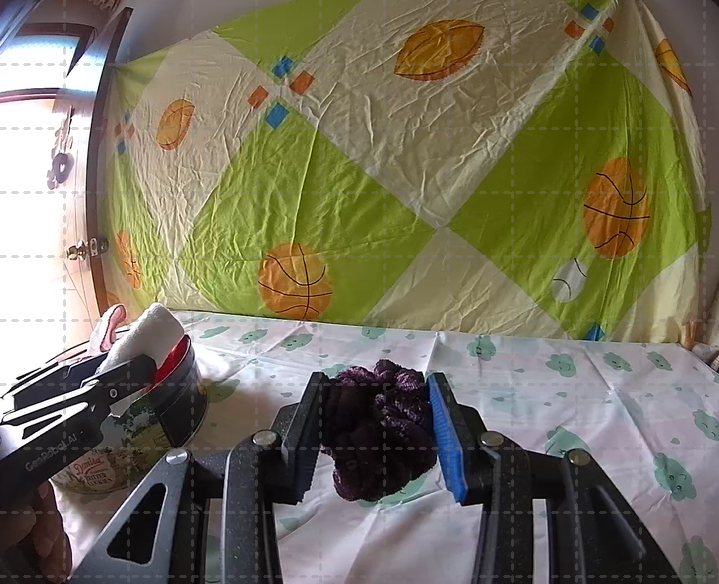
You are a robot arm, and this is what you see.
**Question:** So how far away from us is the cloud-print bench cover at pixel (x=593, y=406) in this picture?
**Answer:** 23.1 cm.

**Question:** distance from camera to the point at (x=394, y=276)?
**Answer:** 46.8 cm.

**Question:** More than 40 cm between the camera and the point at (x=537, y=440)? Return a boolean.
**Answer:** False

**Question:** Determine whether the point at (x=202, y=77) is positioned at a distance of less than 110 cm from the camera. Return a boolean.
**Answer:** True

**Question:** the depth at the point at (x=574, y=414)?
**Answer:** 22.9 cm.

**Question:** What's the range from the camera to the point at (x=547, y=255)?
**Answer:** 38.8 cm.

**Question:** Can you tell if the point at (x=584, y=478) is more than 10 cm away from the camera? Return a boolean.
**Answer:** False

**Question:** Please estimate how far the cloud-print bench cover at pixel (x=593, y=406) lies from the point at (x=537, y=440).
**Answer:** 9.3 cm.

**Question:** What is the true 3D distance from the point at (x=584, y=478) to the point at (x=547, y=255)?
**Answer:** 41.9 cm.

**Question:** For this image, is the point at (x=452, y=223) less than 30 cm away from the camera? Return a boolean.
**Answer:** False

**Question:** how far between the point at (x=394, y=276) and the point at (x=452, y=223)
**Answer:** 12.2 cm.

